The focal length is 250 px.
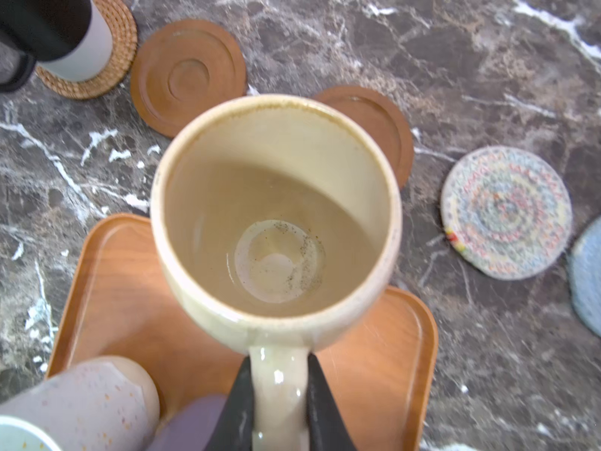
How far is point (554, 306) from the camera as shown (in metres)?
0.236

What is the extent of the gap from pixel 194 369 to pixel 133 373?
0.153ft

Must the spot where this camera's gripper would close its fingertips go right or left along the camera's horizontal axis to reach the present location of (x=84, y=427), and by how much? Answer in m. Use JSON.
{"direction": "left", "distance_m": 0.112}

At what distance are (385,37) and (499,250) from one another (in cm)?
20.7

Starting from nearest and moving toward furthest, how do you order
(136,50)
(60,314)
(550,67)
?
(60,314) < (136,50) < (550,67)

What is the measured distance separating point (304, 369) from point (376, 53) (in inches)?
10.49

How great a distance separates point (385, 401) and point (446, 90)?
0.859 feet

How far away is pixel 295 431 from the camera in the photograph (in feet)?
0.203

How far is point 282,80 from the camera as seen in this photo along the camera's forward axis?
0.241 meters

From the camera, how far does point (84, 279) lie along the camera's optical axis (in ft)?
0.682

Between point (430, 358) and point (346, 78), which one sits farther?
point (346, 78)

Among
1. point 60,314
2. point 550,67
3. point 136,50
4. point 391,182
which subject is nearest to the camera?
point 391,182

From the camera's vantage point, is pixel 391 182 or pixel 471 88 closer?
pixel 391 182

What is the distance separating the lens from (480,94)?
0.249 meters

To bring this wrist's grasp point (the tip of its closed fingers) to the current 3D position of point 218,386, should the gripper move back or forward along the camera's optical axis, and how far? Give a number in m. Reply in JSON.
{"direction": "forward", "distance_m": 0.117}

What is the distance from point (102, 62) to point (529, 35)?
1.310 ft

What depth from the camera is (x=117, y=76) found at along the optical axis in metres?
0.228

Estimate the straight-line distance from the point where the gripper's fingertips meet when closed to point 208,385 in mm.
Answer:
157

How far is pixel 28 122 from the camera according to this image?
0.225m

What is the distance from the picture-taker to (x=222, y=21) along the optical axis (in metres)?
0.243

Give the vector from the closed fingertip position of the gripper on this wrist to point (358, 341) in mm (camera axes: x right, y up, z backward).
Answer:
(58, -42, -127)

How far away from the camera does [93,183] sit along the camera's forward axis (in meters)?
0.223

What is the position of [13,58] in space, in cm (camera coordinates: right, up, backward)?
(-29.1, 15.8, -22.9)

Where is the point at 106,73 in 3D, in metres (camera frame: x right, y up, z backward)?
(-0.187, 0.137, -0.227)

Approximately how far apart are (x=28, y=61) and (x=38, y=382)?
255 mm

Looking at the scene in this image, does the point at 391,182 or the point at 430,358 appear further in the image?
the point at 430,358

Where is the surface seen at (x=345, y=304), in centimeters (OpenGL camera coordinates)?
(1.3, -2.2, -7.7)
